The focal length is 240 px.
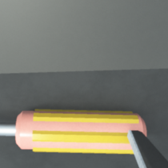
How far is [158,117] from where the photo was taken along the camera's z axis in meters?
0.163

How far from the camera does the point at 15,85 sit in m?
0.142

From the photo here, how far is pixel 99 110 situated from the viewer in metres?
0.156

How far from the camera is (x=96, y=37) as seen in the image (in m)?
0.132

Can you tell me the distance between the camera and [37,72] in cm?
13.9

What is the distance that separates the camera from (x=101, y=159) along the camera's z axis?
0.178 meters

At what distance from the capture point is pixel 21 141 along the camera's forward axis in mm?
133

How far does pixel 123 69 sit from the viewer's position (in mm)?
143

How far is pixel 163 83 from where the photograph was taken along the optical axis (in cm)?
15.1
